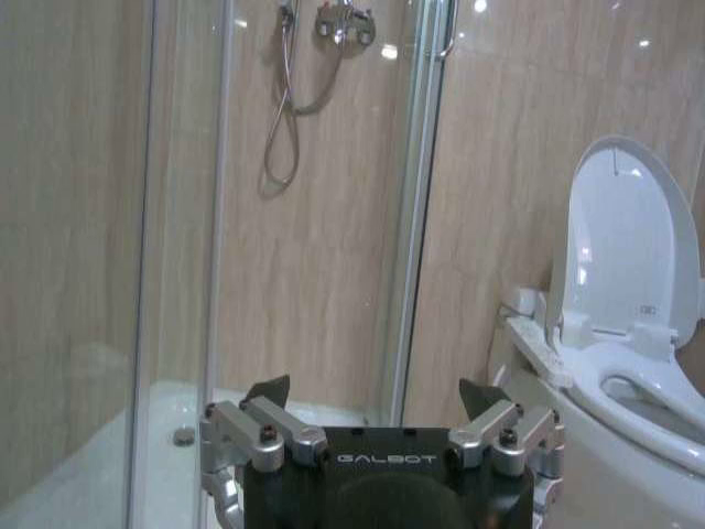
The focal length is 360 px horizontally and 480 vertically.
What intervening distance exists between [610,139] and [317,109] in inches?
37.09

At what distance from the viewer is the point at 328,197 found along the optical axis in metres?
1.289

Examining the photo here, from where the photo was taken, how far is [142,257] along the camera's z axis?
0.517 metres

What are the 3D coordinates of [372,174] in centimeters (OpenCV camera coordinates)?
(4.6, -24.7, 129.5)

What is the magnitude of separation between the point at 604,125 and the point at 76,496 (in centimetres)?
168.7

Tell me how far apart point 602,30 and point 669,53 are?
0.264 meters

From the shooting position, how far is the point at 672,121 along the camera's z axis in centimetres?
135.3

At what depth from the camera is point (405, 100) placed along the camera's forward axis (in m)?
1.204

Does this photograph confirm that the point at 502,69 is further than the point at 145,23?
Yes

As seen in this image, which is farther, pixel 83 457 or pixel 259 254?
pixel 259 254

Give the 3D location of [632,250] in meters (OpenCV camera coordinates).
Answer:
(0.825, -0.035, 1.089)

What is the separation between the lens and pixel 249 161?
4.133ft

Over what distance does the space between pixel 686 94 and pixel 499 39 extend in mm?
729

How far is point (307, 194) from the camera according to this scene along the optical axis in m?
1.283

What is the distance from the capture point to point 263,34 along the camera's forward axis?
4.038 ft

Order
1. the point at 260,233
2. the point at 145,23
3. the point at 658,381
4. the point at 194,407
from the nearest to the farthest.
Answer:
the point at 145,23
the point at 194,407
the point at 658,381
the point at 260,233

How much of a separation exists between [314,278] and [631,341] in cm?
100.5

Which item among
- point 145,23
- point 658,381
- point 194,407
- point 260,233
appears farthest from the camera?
point 260,233

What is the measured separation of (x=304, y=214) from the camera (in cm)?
128.7

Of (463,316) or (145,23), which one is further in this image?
(463,316)

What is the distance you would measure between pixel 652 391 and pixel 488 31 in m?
1.000

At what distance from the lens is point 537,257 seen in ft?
4.442

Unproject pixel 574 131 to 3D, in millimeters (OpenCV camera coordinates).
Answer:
(794, -374, 1333)
